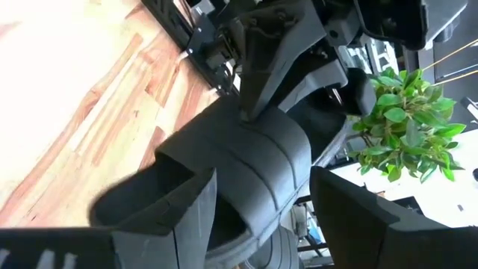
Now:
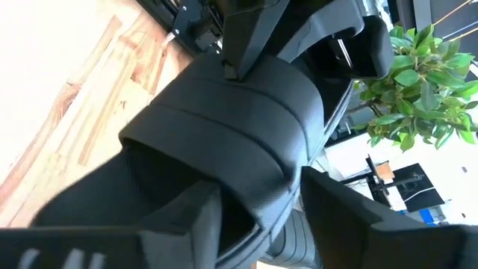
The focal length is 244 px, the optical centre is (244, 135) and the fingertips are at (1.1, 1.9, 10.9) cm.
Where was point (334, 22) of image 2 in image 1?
[325, 79]
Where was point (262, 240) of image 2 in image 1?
[250, 243]
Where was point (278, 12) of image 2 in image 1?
[283, 74]
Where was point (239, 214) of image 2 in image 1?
[234, 219]
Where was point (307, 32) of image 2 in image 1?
[303, 86]
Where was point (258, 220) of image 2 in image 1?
[249, 226]
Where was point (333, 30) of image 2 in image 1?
[324, 84]
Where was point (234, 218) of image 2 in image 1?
[229, 221]
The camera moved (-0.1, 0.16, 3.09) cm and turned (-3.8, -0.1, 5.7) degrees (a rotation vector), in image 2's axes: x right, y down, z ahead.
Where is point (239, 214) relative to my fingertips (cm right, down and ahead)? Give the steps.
Same point in image 1: (234, 219)
Lens distortion: small, but the parallax is too slight for a reliable depth
Depth by eye ≈ 10.8 cm
Right of the camera = (x - centre x) × depth / focal length = (239 - 244) × 10.8 / 244 = -0.2 cm
Down from the camera = (y - centre y) × depth / focal length = (214 - 135) × 10.8 / 244 = 3.5 cm
From the fingertips = (right, down, depth) - fingertips = (-0.2, 3.5, 10.8) - (1.1, 1.9, 10.9) = (-1.3, 1.6, -0.1) cm
Is that point where the fingertips would close? maybe
